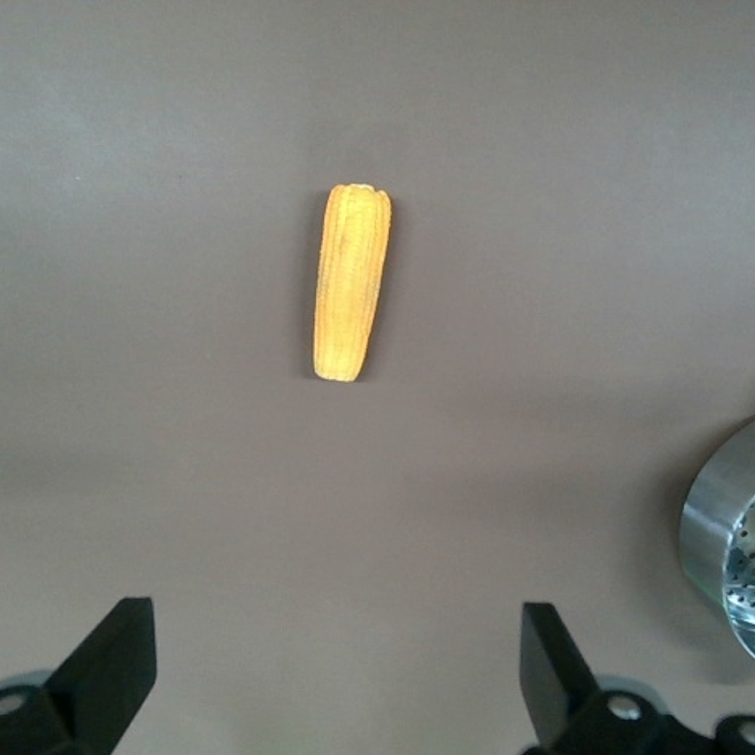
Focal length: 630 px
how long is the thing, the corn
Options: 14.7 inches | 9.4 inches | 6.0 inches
6.0 inches
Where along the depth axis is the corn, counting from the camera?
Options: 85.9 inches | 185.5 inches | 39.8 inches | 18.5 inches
18.5 inches
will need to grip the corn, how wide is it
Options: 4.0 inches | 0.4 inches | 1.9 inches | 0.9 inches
1.9 inches
